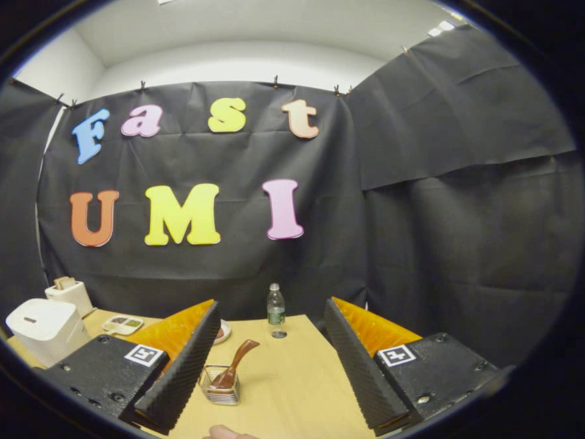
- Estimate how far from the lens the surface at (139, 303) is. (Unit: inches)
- approx. 27.5 in
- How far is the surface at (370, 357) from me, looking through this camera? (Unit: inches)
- approx. 2.9 in
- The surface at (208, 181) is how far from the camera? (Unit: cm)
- approx. 86.7 cm
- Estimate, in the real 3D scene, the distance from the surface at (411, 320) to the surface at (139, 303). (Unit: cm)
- approx. 122.6 cm
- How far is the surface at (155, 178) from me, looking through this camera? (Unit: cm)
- approx. 78.6 cm
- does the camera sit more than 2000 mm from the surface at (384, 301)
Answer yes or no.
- no
